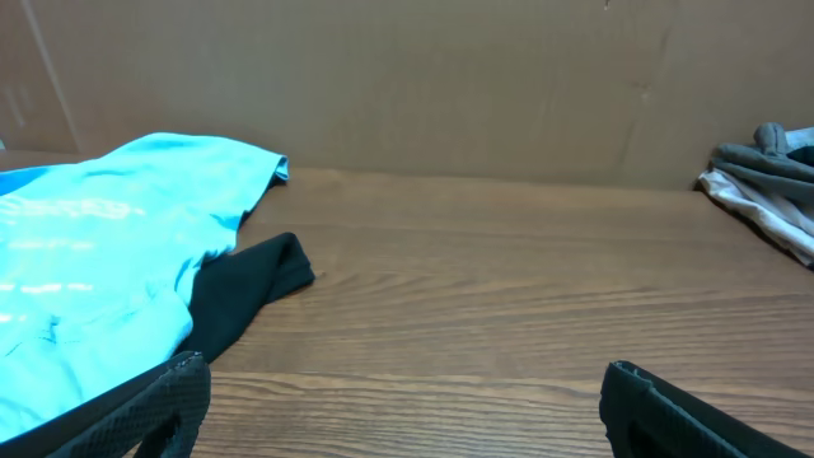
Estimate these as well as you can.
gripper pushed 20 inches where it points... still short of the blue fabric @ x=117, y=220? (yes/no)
no
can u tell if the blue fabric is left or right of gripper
left
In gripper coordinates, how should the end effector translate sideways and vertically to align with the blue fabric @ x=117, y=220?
left 11.2 inches, down 3.8 inches
